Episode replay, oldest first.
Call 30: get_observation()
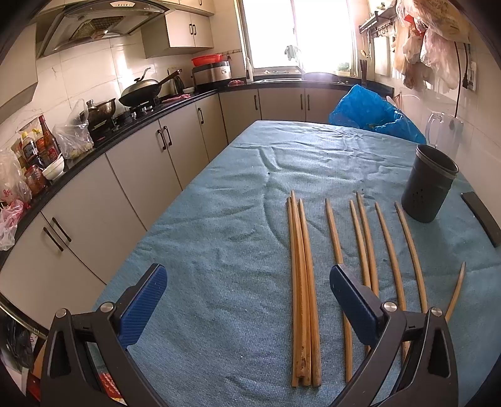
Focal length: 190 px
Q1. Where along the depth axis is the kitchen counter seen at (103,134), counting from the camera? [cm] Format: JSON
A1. {"estimate_cm": 76.2}

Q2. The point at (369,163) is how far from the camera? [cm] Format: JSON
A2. {"estimate_cm": 34.6}

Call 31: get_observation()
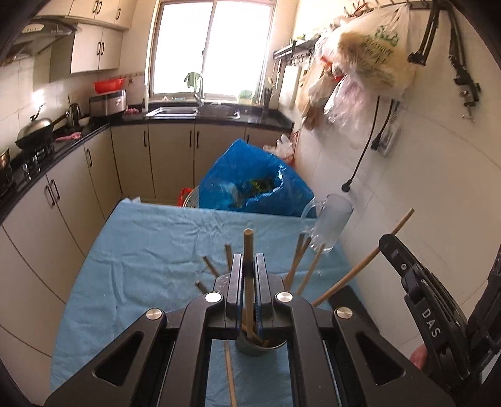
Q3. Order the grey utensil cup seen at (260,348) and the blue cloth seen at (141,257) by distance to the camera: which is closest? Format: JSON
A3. {"estimate": "grey utensil cup"}

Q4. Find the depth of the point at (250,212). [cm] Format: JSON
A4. {"estimate_cm": 64.2}

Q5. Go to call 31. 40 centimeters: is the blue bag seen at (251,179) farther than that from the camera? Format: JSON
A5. {"estimate": true}

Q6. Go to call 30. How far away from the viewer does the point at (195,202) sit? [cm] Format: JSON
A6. {"estimate_cm": 30.1}

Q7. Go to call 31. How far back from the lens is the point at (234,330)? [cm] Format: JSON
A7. {"estimate_cm": 6.6}

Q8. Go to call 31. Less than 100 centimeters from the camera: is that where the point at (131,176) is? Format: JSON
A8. {"estimate": false}

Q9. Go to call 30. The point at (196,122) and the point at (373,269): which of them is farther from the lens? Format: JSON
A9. {"estimate": "point at (196,122)"}

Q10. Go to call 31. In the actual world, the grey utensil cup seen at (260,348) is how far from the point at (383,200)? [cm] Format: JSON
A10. {"estimate_cm": 53.1}

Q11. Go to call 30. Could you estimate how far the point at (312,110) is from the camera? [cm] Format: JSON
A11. {"estimate_cm": 129.2}

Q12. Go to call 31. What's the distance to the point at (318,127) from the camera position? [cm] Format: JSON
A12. {"estimate_cm": 91.2}

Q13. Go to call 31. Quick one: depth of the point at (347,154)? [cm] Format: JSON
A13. {"estimate_cm": 68.3}

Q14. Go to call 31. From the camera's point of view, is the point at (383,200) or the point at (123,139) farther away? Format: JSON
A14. {"estimate": "point at (123,139)"}

